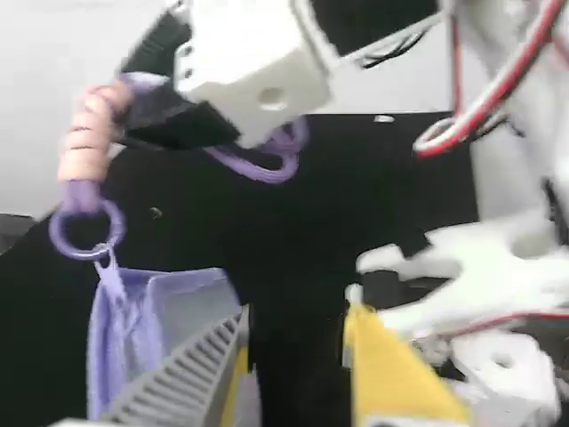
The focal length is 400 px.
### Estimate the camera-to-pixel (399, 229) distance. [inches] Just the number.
17.3

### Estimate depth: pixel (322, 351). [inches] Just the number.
13.7

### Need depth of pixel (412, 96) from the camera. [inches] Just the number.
25.9

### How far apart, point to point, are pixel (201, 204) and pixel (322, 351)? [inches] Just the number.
10.3

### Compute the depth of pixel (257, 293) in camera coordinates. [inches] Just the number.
15.9

